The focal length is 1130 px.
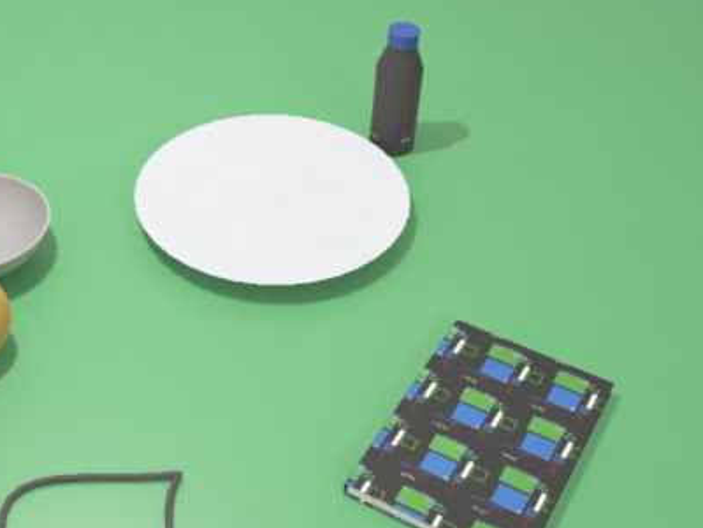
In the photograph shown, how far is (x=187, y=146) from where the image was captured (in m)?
1.094

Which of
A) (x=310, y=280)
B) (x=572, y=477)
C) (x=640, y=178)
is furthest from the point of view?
(x=640, y=178)

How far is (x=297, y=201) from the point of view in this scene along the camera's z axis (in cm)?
106.2

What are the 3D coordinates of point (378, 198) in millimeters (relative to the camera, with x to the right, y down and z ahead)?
(25, -62, 1061)

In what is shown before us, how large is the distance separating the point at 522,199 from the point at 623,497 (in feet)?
1.149

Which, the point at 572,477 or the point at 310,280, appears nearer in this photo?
the point at 572,477

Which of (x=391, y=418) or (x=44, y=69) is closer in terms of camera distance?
(x=391, y=418)

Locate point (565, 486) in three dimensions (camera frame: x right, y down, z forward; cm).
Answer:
(15.6, 16.3, 83.7)

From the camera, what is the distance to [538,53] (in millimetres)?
1304

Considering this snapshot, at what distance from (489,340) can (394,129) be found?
276 millimetres

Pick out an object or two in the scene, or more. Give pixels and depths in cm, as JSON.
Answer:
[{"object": "bottle", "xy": [398, 92], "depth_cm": 108.3}, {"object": "plate", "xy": [271, 199], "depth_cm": 106.2}]

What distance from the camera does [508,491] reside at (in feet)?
2.670

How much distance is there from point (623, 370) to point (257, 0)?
675 mm

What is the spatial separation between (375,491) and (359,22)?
0.693 metres

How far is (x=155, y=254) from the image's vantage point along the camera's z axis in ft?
3.274

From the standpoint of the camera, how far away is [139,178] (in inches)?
41.12

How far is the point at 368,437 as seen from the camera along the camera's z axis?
2.816 ft

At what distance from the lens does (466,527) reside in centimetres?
78.8
